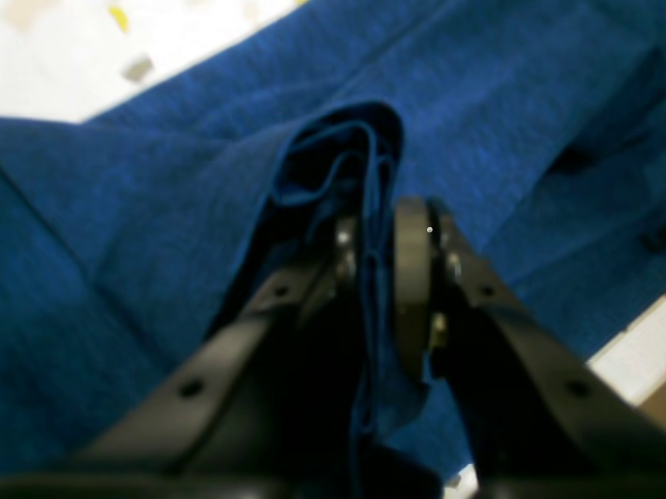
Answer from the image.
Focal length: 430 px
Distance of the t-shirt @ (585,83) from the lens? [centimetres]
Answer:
~14.6 cm
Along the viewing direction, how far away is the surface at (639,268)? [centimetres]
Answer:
~15.8 cm
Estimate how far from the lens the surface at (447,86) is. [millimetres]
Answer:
~145 mm
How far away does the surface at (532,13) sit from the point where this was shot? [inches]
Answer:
~6.1 in
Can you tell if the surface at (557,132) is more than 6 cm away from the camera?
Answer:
Yes
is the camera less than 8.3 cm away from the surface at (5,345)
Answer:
No
